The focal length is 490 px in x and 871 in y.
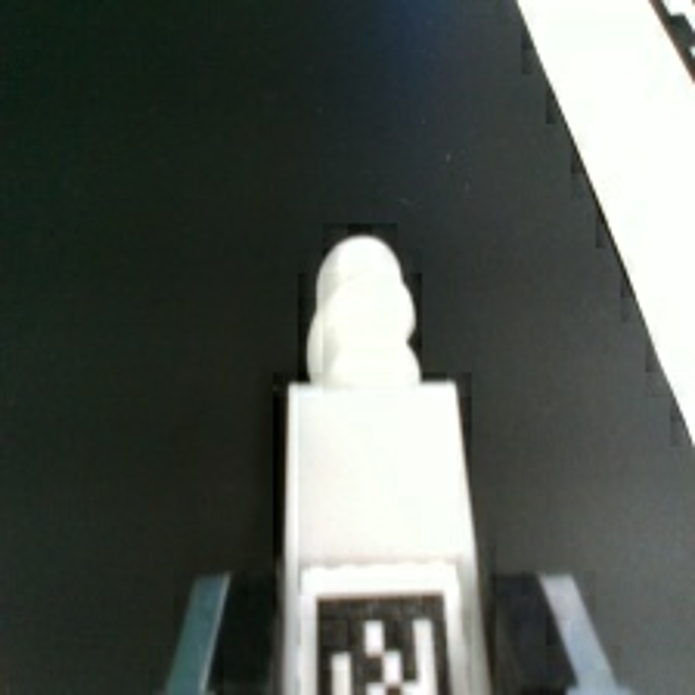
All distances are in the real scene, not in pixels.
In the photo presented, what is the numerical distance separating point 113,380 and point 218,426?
0.028 metres

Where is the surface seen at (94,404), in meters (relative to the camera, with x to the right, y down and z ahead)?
(-0.063, 0.009, 0.121)

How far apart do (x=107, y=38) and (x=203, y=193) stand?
0.058 meters

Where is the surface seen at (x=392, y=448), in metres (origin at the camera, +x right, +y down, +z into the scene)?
(0.006, 0.010, 0.078)

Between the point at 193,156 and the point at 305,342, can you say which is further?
the point at 193,156

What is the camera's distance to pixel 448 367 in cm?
12.9

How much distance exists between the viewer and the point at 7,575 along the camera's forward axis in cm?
10.6

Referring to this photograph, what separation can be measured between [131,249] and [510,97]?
0.407 feet

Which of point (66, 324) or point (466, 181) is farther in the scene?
point (466, 181)

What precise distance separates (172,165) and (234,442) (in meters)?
0.060

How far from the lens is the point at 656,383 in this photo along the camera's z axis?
0.425 ft

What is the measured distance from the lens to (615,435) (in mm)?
124

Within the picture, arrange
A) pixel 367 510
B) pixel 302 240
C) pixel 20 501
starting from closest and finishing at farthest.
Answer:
pixel 367 510
pixel 20 501
pixel 302 240

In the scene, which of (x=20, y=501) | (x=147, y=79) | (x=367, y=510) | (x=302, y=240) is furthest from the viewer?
(x=147, y=79)

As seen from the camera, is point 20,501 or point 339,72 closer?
point 20,501

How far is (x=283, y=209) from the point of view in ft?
0.480

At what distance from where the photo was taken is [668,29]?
0.185 metres

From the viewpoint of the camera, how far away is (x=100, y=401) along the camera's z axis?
0.399 feet

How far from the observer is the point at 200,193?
0.483 ft

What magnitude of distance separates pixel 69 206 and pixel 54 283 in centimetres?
1.7

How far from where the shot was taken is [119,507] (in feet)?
0.369

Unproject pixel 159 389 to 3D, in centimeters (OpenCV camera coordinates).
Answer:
(-4.8, 0.7, 12.3)

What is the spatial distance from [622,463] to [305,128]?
0.106m
